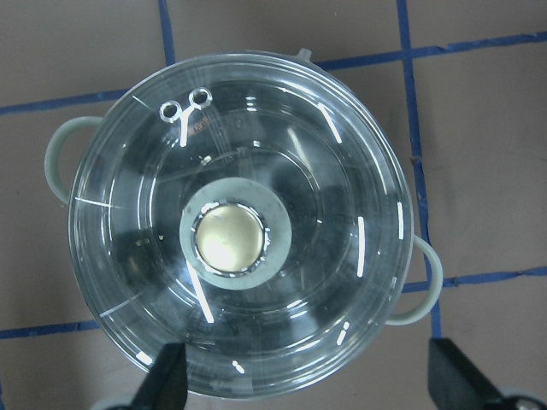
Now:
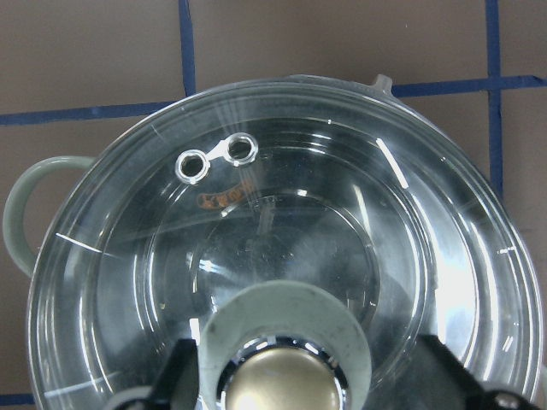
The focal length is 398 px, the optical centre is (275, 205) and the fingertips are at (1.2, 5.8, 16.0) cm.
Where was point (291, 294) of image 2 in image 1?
[236, 185]
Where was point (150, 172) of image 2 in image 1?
[143, 123]
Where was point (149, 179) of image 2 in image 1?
[143, 128]
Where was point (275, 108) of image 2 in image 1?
[225, 73]
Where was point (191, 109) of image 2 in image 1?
[168, 77]
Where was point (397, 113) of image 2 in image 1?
[312, 72]
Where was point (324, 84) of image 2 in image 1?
[259, 54]
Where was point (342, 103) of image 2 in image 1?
[272, 67]
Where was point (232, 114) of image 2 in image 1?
[196, 79]
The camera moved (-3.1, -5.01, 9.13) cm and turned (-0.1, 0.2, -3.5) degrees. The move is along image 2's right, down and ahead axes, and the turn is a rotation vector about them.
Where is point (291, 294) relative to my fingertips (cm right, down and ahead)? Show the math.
In image 1: (236, 185)
Lens distortion: small
With the camera's turn undone = (236, 185) rotated by (0.1, -0.2, 3.5) degrees = (236, 182)
Parallax in y = 182 - 294 = -112 px
Pixels from centre = 182 - 205 = -23 px
Depth = (focal length * move down - pixels from centre * move ahead) / parallax = (398 * (-5.01) - (-23) * 9.13) / (-112) = (-1993.98 - (-209.99)) / (-112) = -1783.99 / (-112) = 15.9 cm
Right of the camera = (x - centre x) * depth / focal length = (291 - 275) * 15.9 / 398 = 0.6 cm
Down from the camera = (y - centre y) * depth / focal length = (294 - 205) * 15.9 / 398 = 3.6 cm
Offset = (right, down, depth) - fingertips = (0.6, 3.6, 15.9) - (1.2, 5.8, 16.0) = (-0.6, -2.2, -0.1) cm
Between the fingers? no
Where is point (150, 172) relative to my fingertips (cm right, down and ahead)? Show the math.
In image 1: (143, 123)
Lens distortion: small
With the camera's turn undone = (143, 123) rotated by (0.1, -0.2, 3.5) degrees = (147, 114)
Parallax in y = 114 - 172 = -58 px
Pixels from centre = 114 - 205 = -91 px
Depth = (focal length * move down - pixels from centre * move ahead) / parallax = (398 * (-5.01) - (-91) * 9.13) / (-58) = (-1993.98 - (-830.83)) / (-58) = -1163.15 / (-58) = 20.1 cm
Right of the camera = (x - centre x) * depth / focal length = (150 - 275) * 20.1 / 398 = -6.3 cm
Down from the camera = (y - centre y) * depth / focal length = (172 - 205) * 20.1 / 398 = -1.7 cm
Offset = (right, down, depth) - fingertips = (-6.3, -1.7, 20.1) - (1.2, 5.8, 16.0) = (-7.5, -7.5, 4.1) cm
Between the fingers? no
